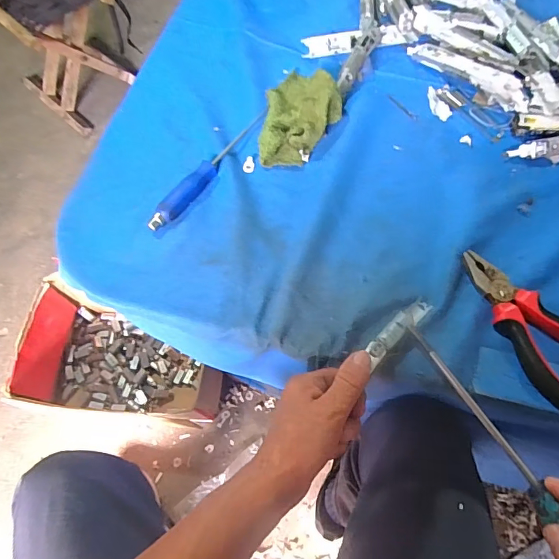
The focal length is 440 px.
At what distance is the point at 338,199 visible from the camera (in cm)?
44.4

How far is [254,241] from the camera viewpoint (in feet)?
1.42

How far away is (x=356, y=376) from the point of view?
33.7cm

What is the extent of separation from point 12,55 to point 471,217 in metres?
1.64

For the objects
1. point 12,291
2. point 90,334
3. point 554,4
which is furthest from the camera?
point 12,291

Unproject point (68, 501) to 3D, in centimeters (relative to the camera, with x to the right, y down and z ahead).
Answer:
(-22.3, 23.6, 46.6)

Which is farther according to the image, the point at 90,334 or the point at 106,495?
the point at 90,334

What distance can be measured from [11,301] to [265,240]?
98.2 centimetres

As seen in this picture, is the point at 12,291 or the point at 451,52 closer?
the point at 451,52

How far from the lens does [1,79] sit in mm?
1466

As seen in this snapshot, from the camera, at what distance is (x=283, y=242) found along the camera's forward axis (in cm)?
42.8

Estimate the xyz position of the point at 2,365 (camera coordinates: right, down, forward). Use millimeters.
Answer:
(-656, 205, 1056)

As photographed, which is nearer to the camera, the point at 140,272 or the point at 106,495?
the point at 140,272

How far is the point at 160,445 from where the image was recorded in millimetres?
957

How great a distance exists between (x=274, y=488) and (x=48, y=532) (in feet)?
0.97

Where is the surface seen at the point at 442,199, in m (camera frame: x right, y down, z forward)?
(0.164, -0.080, 0.439)

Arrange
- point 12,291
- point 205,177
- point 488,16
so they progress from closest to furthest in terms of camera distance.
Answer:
1. point 205,177
2. point 488,16
3. point 12,291

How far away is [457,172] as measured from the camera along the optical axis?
0.45 metres

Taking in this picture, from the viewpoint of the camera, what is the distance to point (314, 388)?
348 mm

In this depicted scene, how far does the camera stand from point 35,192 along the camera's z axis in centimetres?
129.0

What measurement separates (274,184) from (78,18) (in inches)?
44.74

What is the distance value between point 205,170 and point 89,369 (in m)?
0.74

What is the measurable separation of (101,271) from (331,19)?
0.42 meters
